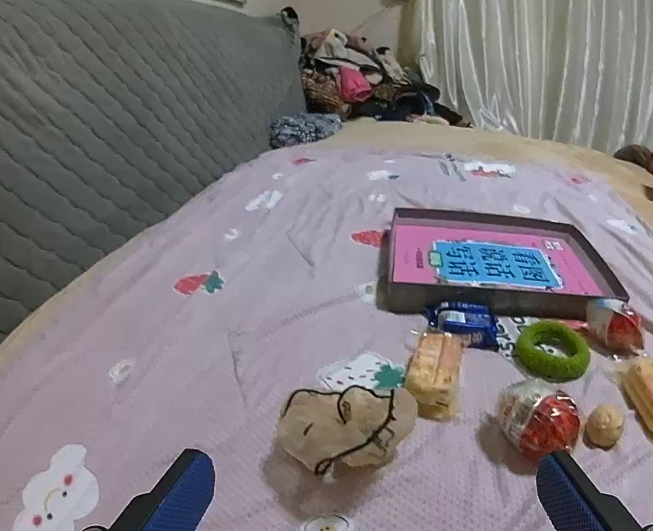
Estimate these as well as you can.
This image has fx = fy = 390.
(1) Compared with the surface at <461, 31>, is the surface at <367, 210> closer to the camera? Yes or no?
Solution: yes
(2) How far off is the surface at <298, 449> from the surface at <261, 69>?
Solution: approx. 141.8 centimeters
(3) Along the camera's depth axis, how much farther is the surface at <261, 69> than the surface at <462, 277>?
Solution: approx. 85.0 centimeters
(4) depth of the surface at <463, 109>
Solution: approx. 235.9 centimeters
(5) what is distance of the surface at <58, 353> to the camera
Solution: approx. 35.8 centimeters
